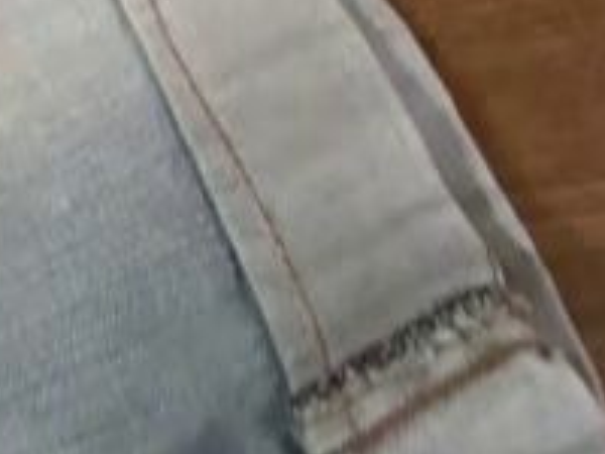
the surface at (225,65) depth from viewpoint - 6.5 inches
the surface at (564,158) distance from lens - 6.8 inches
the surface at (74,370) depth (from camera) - 6.4 inches
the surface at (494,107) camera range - 6.9 inches
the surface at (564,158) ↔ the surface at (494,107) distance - 0.6 inches
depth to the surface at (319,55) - 6.5 inches
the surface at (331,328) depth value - 6.0 inches
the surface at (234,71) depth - 6.5 inches
